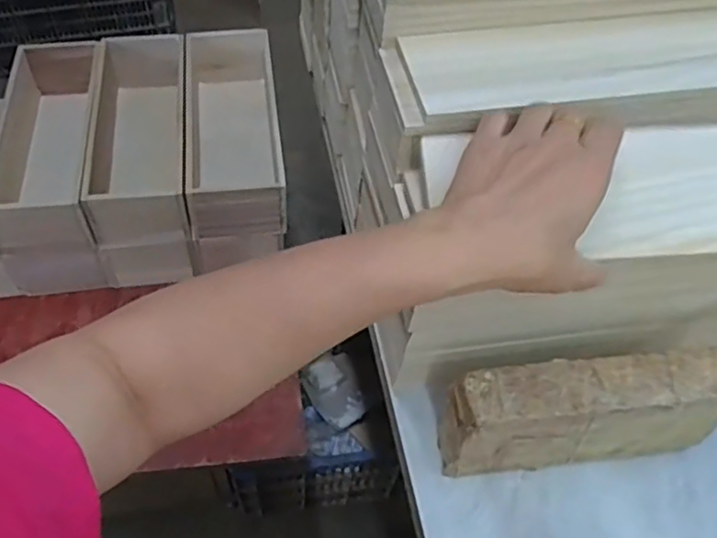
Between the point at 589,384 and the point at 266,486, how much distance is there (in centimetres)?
68.1

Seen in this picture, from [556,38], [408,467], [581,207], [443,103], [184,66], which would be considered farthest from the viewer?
[184,66]

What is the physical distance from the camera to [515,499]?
0.514 metres

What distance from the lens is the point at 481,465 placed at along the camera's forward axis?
0.502 m

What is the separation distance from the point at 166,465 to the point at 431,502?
1.206ft

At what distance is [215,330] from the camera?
30.7cm

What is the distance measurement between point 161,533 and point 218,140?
2.284 ft

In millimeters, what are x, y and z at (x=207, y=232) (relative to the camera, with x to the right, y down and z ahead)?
(-207, -47, 829)

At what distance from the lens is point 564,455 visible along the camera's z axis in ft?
1.699

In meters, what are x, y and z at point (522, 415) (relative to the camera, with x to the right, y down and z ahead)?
(0.112, 0.103, 0.449)

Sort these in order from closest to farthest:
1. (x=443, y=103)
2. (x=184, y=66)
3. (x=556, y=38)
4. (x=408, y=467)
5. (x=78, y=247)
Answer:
(x=443, y=103), (x=556, y=38), (x=408, y=467), (x=78, y=247), (x=184, y=66)

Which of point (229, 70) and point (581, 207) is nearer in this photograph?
point (581, 207)

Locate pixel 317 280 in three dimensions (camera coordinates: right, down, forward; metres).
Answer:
(-0.023, 0.007, 0.328)

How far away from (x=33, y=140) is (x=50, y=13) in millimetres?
1072

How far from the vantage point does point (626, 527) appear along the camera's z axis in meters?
0.512

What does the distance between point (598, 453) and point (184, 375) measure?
14.34 inches

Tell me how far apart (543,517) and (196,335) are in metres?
0.346

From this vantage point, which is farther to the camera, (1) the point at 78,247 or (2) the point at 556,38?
(1) the point at 78,247

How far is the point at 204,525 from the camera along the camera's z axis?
1091 millimetres

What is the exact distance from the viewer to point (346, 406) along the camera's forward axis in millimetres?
1247

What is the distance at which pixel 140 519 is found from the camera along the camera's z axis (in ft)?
3.479

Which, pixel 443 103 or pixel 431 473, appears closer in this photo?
pixel 443 103

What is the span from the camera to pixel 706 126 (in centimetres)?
46.3
